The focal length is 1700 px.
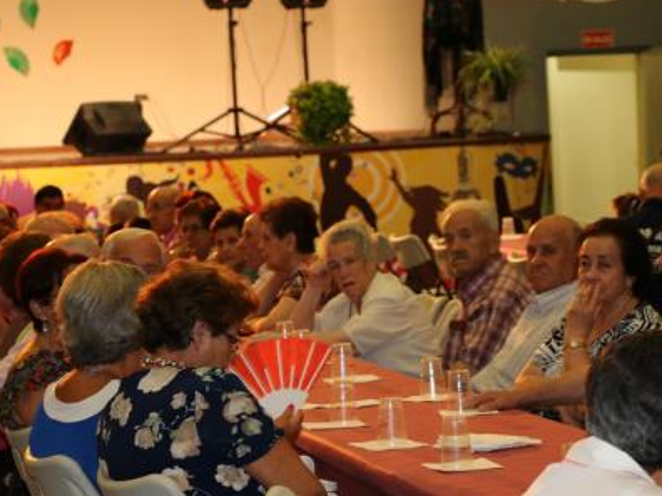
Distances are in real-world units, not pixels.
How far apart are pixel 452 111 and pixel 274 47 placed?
11.5 ft

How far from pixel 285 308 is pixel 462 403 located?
3.63 meters

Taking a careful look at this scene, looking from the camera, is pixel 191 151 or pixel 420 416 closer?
pixel 420 416

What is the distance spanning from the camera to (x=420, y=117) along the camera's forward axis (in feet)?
53.6

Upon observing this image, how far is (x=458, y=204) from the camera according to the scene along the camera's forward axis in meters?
6.95

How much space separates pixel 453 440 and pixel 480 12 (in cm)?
1132

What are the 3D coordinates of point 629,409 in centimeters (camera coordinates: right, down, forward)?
(48, 26, 270)

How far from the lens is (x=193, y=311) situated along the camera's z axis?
4.24 metres

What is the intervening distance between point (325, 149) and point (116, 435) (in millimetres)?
10208

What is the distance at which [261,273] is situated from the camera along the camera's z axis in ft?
29.2

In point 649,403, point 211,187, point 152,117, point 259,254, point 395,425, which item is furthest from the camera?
point 152,117

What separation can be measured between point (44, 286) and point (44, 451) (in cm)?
100

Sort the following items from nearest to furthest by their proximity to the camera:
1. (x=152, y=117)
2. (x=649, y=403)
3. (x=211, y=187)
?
(x=649, y=403)
(x=211, y=187)
(x=152, y=117)

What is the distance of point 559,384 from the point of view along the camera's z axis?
4970 mm

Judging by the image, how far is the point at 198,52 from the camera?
1812 centimetres

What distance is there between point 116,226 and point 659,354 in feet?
26.3

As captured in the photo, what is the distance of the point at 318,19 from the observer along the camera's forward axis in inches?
728

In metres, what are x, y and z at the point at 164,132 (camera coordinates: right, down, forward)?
(-1.75, -1.21, 18.00)

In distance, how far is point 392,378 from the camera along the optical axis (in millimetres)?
6125

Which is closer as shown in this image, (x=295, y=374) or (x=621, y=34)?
(x=295, y=374)

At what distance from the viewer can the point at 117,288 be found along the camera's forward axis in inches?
180

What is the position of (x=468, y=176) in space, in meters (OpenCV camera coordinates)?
(1.17, -0.61, 14.38)

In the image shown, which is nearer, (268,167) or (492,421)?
(492,421)
